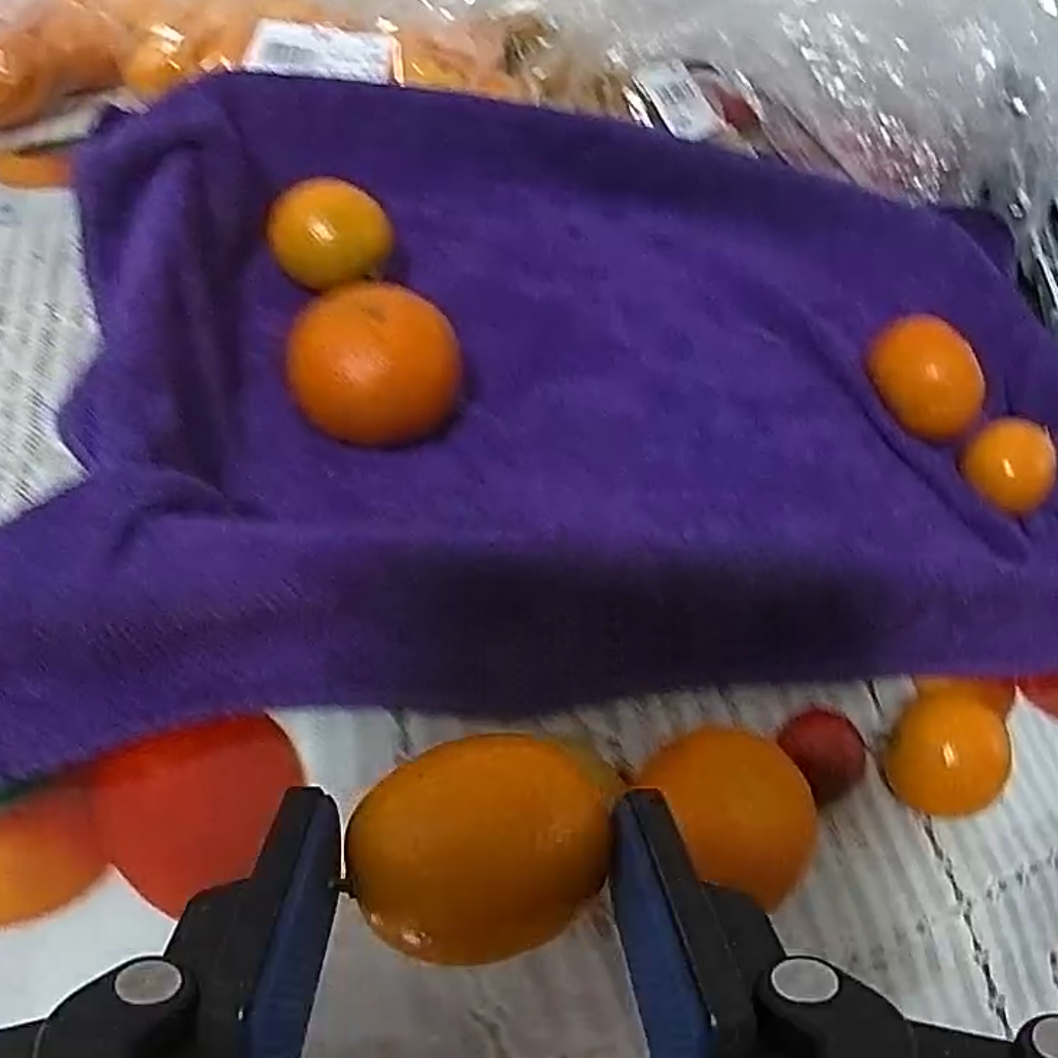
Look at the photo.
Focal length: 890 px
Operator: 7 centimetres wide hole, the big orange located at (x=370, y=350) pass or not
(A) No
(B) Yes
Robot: B
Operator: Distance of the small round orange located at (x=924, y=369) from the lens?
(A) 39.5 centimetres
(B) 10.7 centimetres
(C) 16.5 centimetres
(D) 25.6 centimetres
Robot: D
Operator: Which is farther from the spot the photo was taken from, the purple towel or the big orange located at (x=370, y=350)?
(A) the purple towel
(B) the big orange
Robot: A
